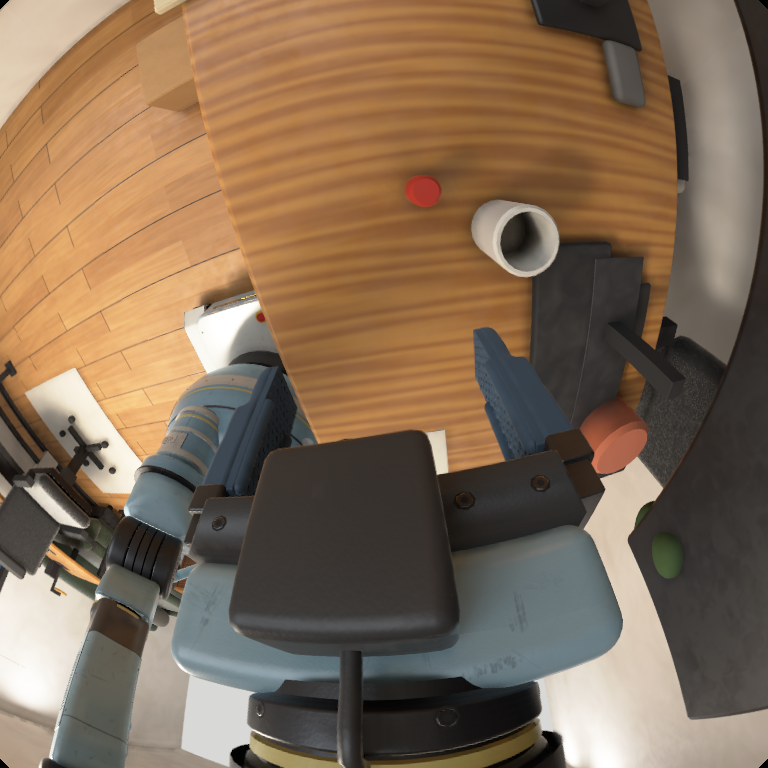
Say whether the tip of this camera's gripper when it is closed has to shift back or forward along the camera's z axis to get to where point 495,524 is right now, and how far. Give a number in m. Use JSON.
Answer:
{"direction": "back", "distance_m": 0.099}

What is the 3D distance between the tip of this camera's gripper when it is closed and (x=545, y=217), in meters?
0.261

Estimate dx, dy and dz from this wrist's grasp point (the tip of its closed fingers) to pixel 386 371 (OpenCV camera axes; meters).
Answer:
(0.006, -0.012, 0.324)

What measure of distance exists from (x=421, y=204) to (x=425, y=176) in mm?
31

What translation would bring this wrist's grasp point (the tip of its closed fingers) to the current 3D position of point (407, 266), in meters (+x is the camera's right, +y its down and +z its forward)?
(0.032, -0.142, 0.232)

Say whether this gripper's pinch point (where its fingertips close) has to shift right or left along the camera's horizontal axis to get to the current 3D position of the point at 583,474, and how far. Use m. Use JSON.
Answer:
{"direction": "right", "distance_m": 0.056}

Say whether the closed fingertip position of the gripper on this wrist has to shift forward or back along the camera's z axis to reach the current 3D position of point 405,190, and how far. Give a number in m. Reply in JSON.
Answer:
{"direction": "forward", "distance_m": 0.164}

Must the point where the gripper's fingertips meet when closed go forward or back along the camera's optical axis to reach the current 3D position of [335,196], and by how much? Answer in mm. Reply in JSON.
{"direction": "forward", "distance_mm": 177}

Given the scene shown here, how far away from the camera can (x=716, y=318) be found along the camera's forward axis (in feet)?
2.126

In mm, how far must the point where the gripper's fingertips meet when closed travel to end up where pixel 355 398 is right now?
355

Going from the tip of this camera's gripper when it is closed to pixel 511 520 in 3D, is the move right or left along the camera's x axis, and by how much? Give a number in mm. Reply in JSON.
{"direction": "right", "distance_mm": 29}

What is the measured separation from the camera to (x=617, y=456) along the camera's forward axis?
0.484 m

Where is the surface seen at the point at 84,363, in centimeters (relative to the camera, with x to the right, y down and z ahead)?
(-171.5, -11.7, 128.8)

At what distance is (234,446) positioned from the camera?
0.356 feet

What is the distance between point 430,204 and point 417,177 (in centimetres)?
3.3

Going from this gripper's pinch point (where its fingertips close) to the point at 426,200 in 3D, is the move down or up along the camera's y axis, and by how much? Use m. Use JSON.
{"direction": "up", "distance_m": 0.184}

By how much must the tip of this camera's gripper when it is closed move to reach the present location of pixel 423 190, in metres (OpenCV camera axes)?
(0.043, -0.193, 0.133)

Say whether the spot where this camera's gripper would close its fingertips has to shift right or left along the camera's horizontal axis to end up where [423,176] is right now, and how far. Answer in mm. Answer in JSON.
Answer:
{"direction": "right", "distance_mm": 43}

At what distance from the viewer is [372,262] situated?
386mm

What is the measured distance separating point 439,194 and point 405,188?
0.159 feet
